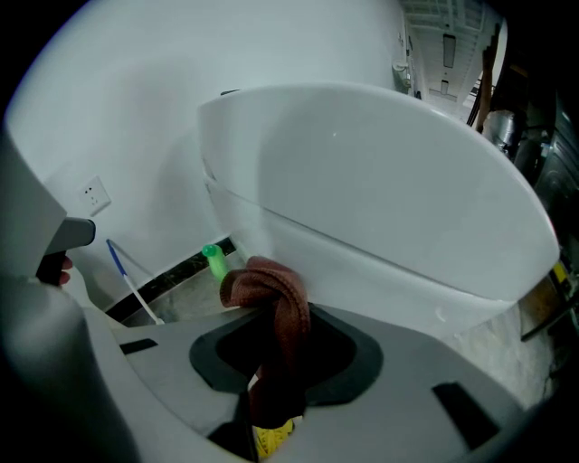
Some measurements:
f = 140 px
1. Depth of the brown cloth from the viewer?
About 0.097 m.
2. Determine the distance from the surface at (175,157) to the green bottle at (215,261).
About 0.311 m.
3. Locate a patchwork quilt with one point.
This image doesn't seem to have a patchwork quilt in it.
